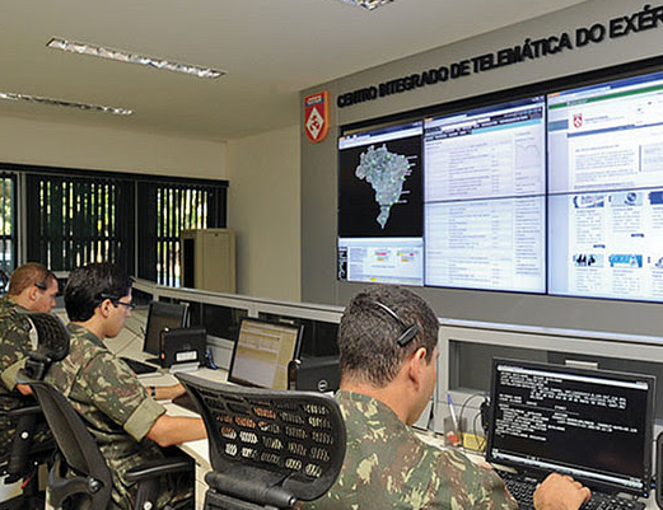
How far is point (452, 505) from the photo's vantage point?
1021mm

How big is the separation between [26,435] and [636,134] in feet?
11.0

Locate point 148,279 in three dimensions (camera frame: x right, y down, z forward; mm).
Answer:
(-2231, 295, 7537)

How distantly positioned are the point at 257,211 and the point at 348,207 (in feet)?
9.08

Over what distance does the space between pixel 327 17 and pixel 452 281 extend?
195cm

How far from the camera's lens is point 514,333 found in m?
2.01

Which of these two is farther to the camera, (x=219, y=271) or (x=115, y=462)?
(x=219, y=271)

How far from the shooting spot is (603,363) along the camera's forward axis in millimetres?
1837

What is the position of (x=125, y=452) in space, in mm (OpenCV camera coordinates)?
(-692, 662, 2069)

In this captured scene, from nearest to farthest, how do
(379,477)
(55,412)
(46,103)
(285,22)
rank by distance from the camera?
(379,477)
(55,412)
(285,22)
(46,103)

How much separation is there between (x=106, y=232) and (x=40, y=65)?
266 centimetres

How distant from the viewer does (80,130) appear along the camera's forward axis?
710 cm

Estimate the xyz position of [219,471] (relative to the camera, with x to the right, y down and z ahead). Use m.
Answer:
(-0.19, 0.36, 1.03)

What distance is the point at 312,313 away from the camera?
9.06ft

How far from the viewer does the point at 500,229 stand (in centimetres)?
404

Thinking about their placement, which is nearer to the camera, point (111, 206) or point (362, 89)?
point (362, 89)

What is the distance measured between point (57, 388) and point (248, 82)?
12.6 feet

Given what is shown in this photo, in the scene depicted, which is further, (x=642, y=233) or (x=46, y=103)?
(x=46, y=103)

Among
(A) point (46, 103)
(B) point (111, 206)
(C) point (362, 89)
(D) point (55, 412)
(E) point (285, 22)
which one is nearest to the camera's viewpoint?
(D) point (55, 412)

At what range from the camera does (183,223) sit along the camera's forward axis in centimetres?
790

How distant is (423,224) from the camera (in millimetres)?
4571

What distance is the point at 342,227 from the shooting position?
5.26 metres

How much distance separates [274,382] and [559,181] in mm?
2116
